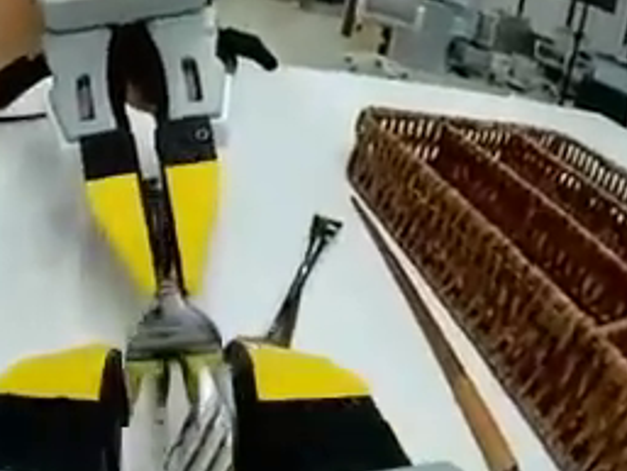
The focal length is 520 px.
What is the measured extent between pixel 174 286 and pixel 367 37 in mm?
4810

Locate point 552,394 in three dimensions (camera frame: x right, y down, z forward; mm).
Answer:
(108, 73, 203)

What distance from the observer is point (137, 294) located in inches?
9.09

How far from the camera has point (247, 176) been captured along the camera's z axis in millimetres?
359

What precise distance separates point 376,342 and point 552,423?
0.314 ft

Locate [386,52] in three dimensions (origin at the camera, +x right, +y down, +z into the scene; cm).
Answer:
(71.1, -159.4, 442.9)

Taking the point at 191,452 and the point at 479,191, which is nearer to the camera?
the point at 191,452

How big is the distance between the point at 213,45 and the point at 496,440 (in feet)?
0.686

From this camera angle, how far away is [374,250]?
31.6cm

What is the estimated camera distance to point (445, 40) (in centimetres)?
458.6

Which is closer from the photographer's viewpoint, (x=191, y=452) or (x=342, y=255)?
(x=191, y=452)

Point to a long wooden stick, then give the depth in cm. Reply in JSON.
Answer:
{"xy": [476, 413], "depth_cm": 20.8}

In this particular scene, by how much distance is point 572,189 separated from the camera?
1.272ft

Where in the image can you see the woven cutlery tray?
(584, 306)

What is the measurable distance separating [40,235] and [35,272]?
0.100 ft

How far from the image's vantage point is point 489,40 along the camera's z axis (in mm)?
4866

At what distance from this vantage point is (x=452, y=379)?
0.227 meters

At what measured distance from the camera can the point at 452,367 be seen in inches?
9.12

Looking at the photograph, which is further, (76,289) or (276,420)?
(76,289)
